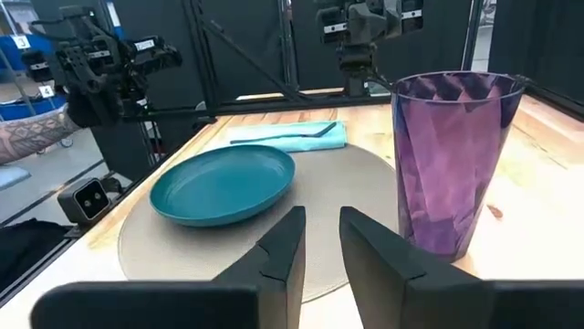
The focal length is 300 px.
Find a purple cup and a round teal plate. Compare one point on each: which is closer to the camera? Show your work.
Purple cup: pixel (454, 106), depth: about 18.7 cm
Round teal plate: pixel (230, 182), depth: about 43.5 cm
Compare the depths: 18.7 < 43.5
Answer: purple cup
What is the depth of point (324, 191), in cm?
39.8
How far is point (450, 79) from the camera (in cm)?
23.9
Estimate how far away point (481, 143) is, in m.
0.198
